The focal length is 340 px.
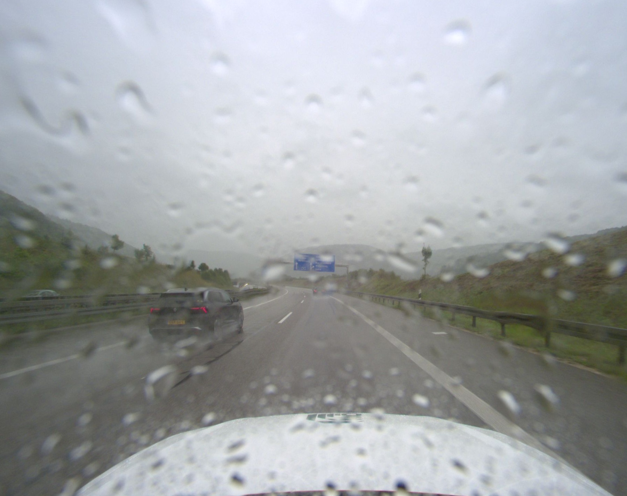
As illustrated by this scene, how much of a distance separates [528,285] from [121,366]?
17401 mm

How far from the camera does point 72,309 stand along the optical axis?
14793 mm

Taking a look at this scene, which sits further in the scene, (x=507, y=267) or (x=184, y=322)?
(x=507, y=267)

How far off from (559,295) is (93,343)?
15989mm

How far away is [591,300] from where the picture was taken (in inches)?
450

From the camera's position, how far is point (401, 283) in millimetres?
46534

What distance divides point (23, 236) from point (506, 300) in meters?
69.0

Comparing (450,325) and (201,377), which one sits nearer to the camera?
(201,377)

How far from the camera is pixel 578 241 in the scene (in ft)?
62.1

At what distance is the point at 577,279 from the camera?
1351 cm

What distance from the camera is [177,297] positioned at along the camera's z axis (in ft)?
26.4

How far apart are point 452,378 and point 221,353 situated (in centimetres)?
516

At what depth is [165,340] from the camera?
7.82 m

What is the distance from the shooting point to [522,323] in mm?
8397

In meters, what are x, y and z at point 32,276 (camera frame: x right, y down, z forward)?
(-33.92, 3.60, 42.65)

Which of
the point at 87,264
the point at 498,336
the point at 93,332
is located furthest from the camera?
the point at 87,264

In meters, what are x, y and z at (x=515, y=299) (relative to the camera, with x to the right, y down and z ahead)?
(9.82, 2.48, 15.66)

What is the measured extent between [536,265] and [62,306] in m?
24.5

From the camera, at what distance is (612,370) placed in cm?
525

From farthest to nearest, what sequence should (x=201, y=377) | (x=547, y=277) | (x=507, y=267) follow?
1. (x=507, y=267)
2. (x=547, y=277)
3. (x=201, y=377)

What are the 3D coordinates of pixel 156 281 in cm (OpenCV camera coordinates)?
(-360, 79, 795)

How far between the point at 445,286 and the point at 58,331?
984 inches

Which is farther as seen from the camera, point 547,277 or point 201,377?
point 547,277
